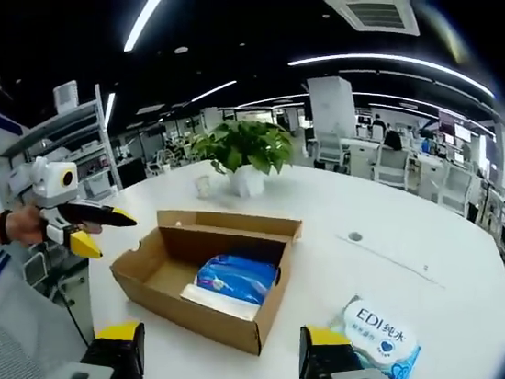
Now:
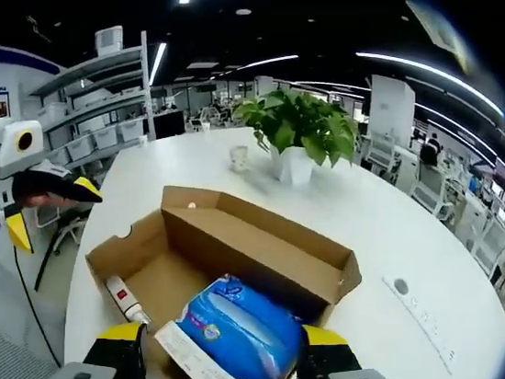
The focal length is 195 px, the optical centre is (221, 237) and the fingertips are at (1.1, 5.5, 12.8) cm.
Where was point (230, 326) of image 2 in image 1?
[228, 275]
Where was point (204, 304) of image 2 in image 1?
[207, 270]
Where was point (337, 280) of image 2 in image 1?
[291, 237]
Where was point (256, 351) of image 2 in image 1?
[249, 283]
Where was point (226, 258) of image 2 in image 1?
[212, 248]
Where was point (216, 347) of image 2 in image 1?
[223, 290]
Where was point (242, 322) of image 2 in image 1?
[236, 271]
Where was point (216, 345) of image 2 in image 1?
[222, 288]
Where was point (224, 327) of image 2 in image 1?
[224, 277]
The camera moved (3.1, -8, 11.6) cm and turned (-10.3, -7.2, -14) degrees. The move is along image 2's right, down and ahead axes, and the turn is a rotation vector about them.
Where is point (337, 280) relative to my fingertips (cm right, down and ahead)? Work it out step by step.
In image 1: (291, 237)
Lens distortion: too large to triangulate
Depth by eye ~ 23.6 cm
Right of the camera ~ 16.3 cm
Down from the camera ~ 6.0 cm
Offset = (right, down, depth) - fingertips = (16.3, 6.0, 23.6) - (1.1, 5.5, 12.8) = (15.2, 0.5, 10.8) cm
Between the fingers? no
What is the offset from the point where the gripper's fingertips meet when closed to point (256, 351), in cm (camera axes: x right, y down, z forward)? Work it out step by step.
In image 1: (249, 283)
Lens distortion: too large to triangulate
Depth by eye ~ 16.4 cm
Right of the camera ~ 3.4 cm
Down from the camera ~ 11.1 cm
Offset = (right, down, depth) - fingertips = (3.4, 11.1, 16.4) - (1.1, 5.5, 12.8) = (2.3, 5.6, 3.6) cm
Between the fingers? no
